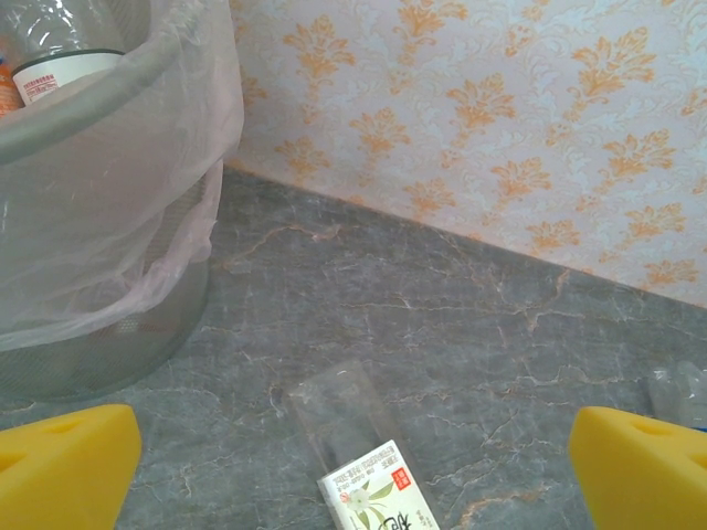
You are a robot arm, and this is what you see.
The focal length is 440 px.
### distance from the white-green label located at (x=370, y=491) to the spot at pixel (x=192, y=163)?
24.7 centimeters

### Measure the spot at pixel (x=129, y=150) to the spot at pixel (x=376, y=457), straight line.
26.0 centimeters

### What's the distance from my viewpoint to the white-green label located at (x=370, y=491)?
30.2 centimeters

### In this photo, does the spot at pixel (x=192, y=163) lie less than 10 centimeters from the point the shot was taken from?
no

